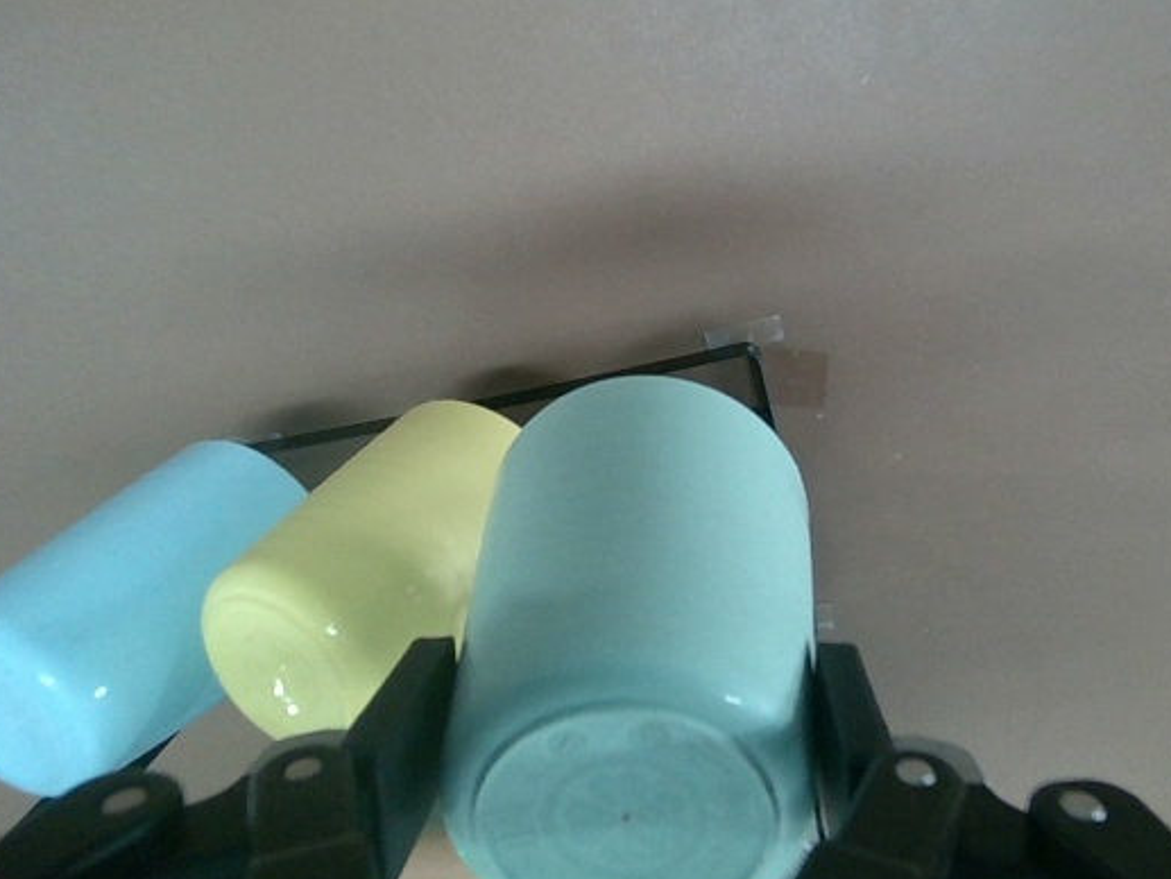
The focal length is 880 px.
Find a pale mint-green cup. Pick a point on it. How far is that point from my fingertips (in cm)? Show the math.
Where the fingertips would meet: pixel (641, 683), depth ~ 16.4 cm
Pale mint-green cup: pixel (630, 565), depth ~ 14.4 cm
Ahead = object depth - fingertip depth = 14.4 - 16.4 = -2.0 cm
Right of the fingertips ~ 0.0 cm
Down from the fingertips ~ -2.7 cm
Distance = sqrt(ahead**2 + right**2 + down**2) = sqrt((-2.0)**2 + 0.0**2 + (-2.7)**2) = 3.4 cm
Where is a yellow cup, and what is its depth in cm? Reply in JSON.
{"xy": [349, 576], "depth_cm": 20.1}
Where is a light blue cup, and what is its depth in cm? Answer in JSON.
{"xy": [100, 615], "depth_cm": 21.3}
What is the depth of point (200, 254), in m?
0.340
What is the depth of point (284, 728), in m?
0.207
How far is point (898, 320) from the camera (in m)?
0.340
